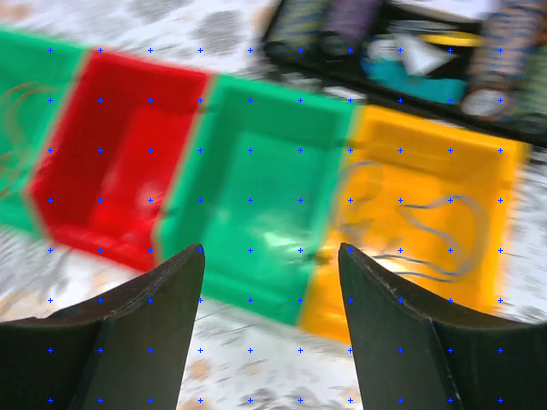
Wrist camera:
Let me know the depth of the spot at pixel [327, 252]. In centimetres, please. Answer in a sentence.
The range from the camera to the spot at pixel [327, 252] is 23.6 cm.
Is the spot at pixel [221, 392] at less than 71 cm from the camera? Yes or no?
Yes.
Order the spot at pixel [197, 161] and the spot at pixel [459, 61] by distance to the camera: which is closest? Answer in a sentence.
Checking the spot at pixel [197, 161] against the spot at pixel [459, 61], the one with less depth is the spot at pixel [197, 161].
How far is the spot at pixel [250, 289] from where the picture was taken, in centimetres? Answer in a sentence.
The distance from the camera to the spot at pixel [250, 289] comes out to 27.0 cm.
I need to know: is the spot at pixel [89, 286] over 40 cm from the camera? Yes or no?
No.
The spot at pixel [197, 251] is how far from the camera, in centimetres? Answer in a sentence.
In camera coordinates, the spot at pixel [197, 251] has a depth of 13.7 cm.
